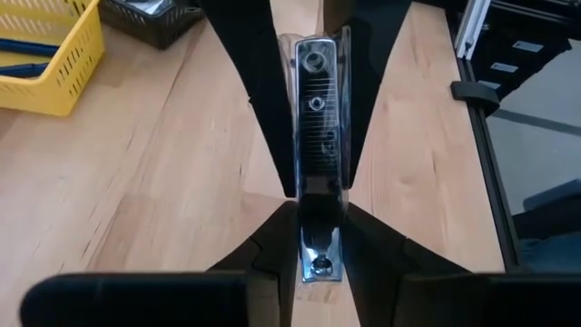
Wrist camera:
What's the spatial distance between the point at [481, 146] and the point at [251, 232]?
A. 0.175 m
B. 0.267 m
B
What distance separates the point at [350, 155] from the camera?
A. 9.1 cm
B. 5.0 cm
A
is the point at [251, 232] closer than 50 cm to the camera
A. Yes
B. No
A
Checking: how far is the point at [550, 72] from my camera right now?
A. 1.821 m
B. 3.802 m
A
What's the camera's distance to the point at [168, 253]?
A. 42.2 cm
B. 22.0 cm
B
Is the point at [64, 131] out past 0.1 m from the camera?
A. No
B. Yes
B
